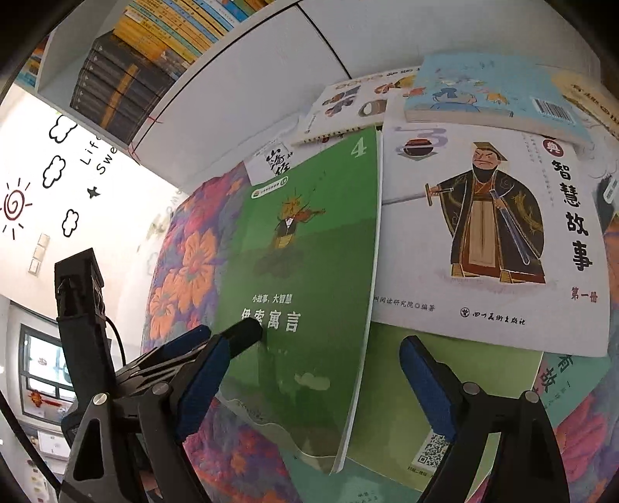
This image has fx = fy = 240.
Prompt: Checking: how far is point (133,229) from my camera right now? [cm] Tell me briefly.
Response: Point (133,229) appears at a camera distance of 124.8 cm.

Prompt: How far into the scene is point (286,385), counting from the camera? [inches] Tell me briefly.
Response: In this image, the depth of point (286,385) is roughly 5.5 in.

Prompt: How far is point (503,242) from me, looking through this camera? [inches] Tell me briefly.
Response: From where the picture was taken, point (503,242) is about 3.8 in away.

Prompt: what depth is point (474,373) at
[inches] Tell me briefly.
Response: Looking through the camera, point (474,373) is about 3.6 in away.

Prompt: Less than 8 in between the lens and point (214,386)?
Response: yes

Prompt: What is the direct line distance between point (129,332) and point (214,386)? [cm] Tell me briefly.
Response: The direct distance between point (129,332) and point (214,386) works out to 50.8 cm.

